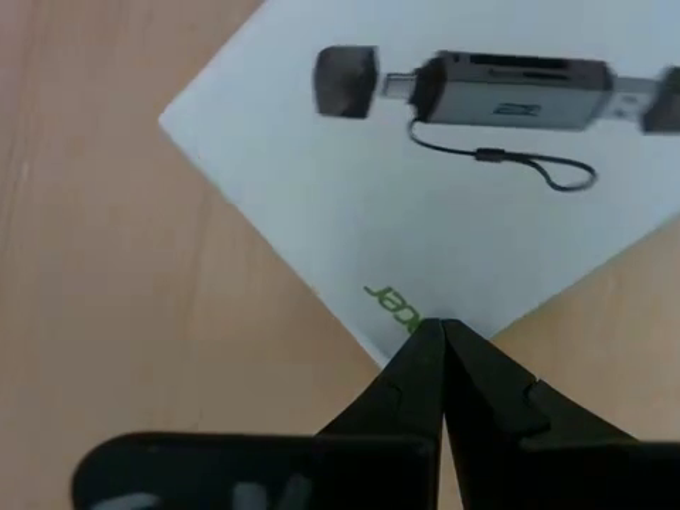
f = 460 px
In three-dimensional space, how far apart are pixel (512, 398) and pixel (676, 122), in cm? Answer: 7.2 centimetres
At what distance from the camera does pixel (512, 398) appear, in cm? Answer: 6.5 centimetres
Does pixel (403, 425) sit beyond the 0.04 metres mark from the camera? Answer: yes
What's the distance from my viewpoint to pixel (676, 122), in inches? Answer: 3.6 inches
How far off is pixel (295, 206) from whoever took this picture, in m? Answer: 0.099 metres
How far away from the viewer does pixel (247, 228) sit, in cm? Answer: 10.6 centimetres
